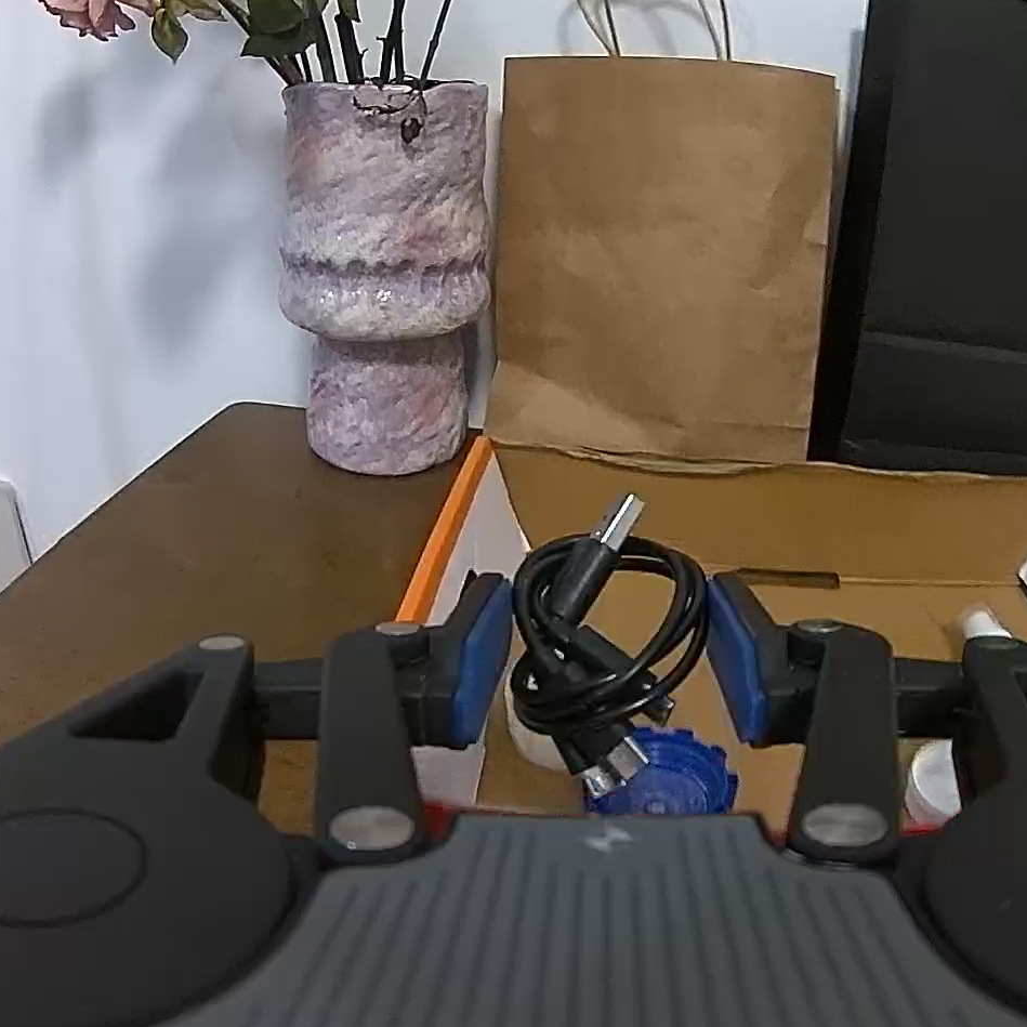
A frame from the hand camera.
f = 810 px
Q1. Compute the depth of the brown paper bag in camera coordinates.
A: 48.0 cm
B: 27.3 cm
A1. A: 48.0 cm

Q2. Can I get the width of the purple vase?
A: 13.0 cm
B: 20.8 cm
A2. A: 13.0 cm

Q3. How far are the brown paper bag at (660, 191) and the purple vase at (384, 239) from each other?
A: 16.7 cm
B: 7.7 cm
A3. A: 16.7 cm

